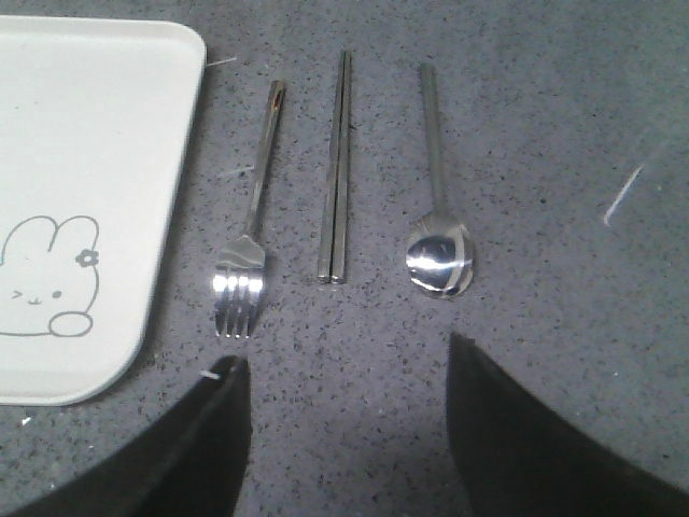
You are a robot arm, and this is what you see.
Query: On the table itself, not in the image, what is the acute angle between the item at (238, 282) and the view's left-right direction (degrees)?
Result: 89°
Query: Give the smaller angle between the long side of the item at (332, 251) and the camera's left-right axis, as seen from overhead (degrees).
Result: 88°
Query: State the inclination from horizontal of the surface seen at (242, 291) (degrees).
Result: 9°
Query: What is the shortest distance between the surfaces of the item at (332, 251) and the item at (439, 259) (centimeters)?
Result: 3cm
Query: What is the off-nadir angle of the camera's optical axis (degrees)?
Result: 31°
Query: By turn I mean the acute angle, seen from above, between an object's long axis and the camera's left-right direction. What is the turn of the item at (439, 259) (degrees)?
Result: 83°
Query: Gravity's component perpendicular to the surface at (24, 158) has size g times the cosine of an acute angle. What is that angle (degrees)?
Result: 0°
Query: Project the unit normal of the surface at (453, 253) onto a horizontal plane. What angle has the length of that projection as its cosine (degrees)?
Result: 87°
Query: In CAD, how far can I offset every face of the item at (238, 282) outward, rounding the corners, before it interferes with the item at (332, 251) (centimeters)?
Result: 3cm
